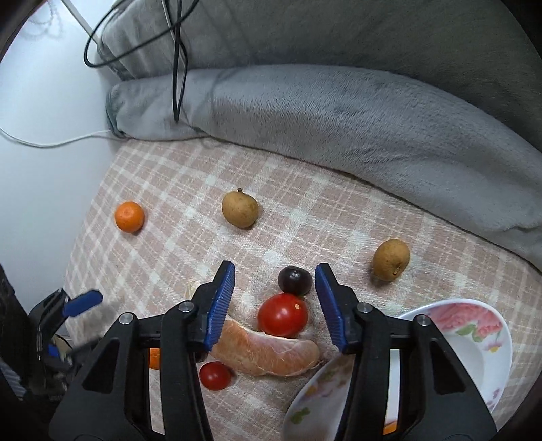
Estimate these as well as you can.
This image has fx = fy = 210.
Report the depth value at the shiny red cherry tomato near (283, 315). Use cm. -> It's roughly 11.5 cm from the lens.
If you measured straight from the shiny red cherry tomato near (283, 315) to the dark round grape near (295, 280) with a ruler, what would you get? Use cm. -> Roughly 2.4 cm in a straight line.
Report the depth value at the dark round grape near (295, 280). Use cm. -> Somewhere near 12.8 cm.
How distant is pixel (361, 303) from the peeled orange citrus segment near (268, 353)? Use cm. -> approx 7.1 cm
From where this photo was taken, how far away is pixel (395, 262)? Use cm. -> Looks like 11.1 cm.
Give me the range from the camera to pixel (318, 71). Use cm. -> Somewhere near 12.2 cm.
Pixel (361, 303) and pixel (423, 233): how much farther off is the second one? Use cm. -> 5.4 cm farther.
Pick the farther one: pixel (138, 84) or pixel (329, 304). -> That would be pixel (138, 84).
